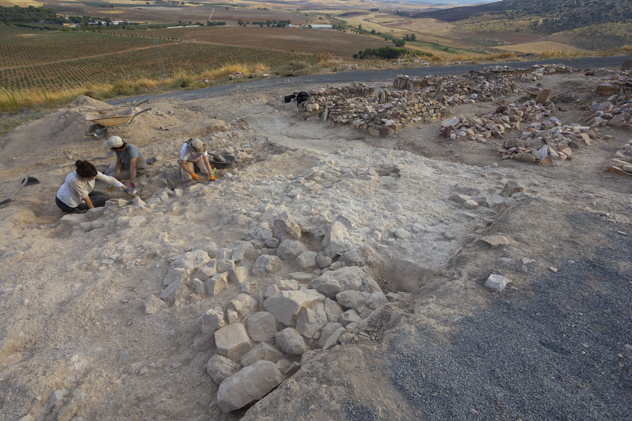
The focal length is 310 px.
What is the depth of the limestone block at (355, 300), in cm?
285.8
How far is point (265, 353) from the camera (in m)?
2.439
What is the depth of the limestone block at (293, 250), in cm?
361.1
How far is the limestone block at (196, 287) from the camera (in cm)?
316.0
